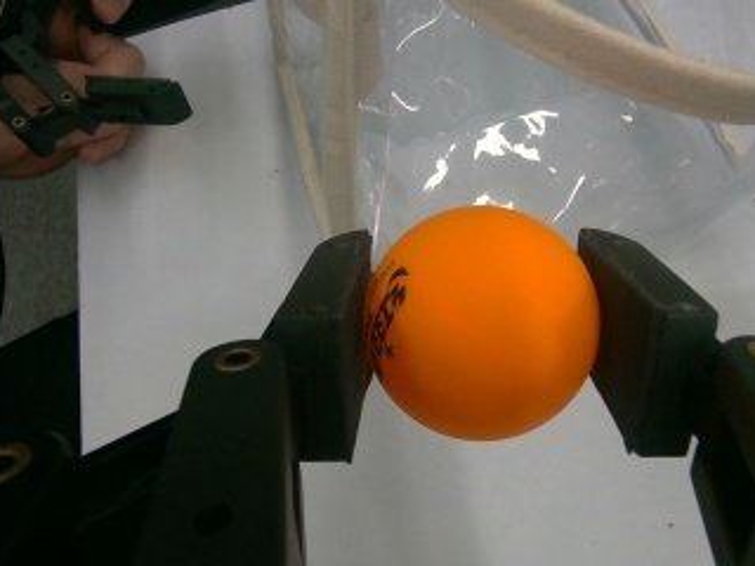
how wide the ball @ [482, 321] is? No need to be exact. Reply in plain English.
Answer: A gripper closing on the ball @ [482, 321] needs an opening of about 0.04 m.
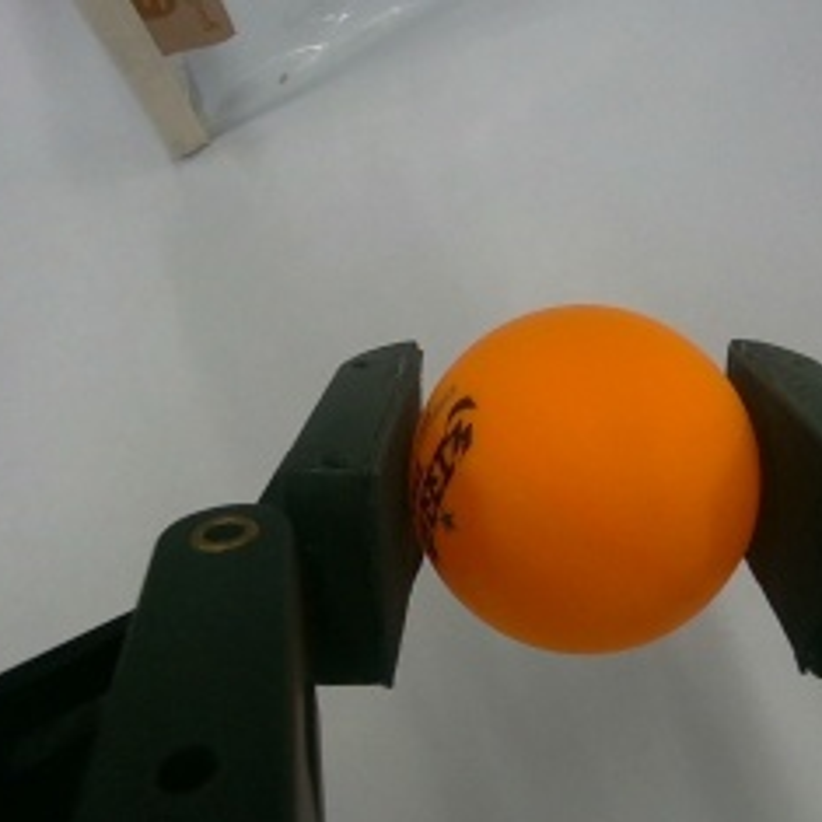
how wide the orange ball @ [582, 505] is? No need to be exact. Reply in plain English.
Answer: A gripper closing on the orange ball @ [582, 505] needs an opening of about 0.04 m.
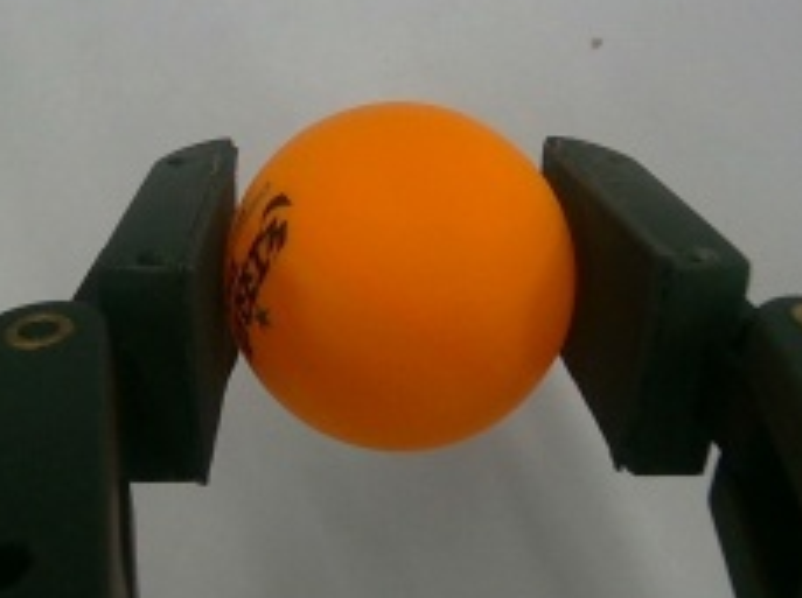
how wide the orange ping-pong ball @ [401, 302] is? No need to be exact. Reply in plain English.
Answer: A gripper closing on the orange ping-pong ball @ [401, 302] needs an opening of about 0.04 m.
